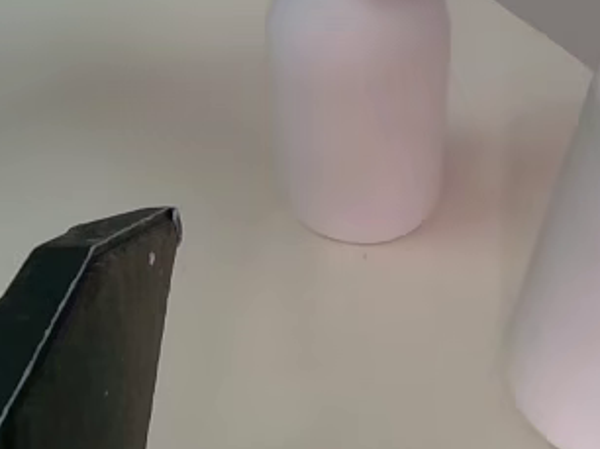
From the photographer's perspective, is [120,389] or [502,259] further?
[502,259]

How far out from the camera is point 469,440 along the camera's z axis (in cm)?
27.4

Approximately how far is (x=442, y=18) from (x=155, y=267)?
0.23m

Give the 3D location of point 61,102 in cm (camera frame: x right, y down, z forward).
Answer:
(-13.3, -6.9, 43.8)

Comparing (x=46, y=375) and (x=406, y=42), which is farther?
(x=406, y=42)

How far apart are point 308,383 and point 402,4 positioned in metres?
0.14

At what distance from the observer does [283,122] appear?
0.32 metres

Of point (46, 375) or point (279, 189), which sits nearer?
point (46, 375)

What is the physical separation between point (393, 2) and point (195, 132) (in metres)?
0.16

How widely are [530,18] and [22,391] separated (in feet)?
1.49

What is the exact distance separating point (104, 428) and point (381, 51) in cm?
22.3

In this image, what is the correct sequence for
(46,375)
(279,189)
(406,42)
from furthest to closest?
(279,189) > (406,42) > (46,375)

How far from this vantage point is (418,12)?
281mm

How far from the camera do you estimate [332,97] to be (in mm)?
292

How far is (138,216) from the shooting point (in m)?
0.10

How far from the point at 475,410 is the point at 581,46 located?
0.830ft

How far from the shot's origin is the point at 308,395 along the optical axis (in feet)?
0.96

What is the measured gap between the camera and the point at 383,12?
0.897 ft

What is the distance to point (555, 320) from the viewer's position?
242 millimetres

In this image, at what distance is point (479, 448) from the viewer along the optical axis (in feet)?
0.89

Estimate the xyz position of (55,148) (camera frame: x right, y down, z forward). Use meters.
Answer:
(-0.127, -0.040, 0.410)

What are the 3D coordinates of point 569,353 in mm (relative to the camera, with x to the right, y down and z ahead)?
(84, 40, 240)

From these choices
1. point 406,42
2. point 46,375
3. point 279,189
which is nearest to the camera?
point 46,375
